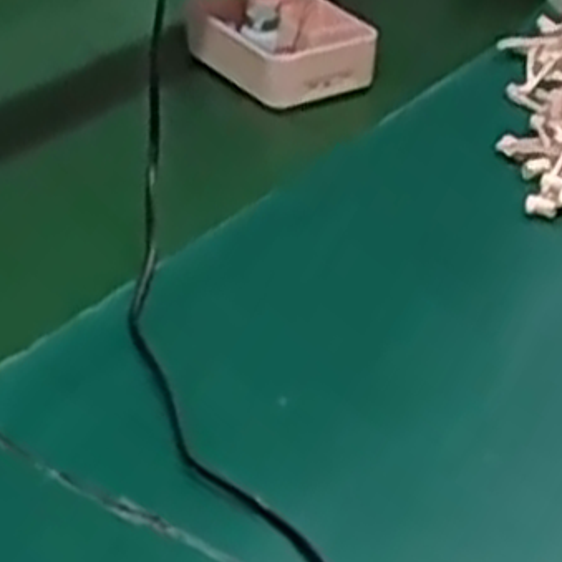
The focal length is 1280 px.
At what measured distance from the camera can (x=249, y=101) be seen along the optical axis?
0.94 metres

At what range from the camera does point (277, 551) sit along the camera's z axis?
1.780 feet

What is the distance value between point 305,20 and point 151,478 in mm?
500

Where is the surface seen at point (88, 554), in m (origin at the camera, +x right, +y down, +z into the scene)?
(-0.081, 0.115, 0.539)

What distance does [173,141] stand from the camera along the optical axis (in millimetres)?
1007

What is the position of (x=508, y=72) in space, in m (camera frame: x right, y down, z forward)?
(0.173, -0.159, 0.973)

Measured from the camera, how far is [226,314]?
65.6 centimetres

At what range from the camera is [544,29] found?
100.9 centimetres

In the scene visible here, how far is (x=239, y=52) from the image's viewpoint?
93.6cm

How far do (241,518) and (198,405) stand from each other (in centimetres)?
8.7

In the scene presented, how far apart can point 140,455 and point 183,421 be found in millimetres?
38

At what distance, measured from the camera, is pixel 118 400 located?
616 mm

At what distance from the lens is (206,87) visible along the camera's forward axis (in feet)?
3.21

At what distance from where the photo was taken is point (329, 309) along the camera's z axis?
27.07 inches

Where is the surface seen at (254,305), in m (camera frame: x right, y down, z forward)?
(-0.013, 0.013, 0.666)

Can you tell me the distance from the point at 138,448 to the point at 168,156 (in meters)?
0.45

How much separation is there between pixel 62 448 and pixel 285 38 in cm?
46.9
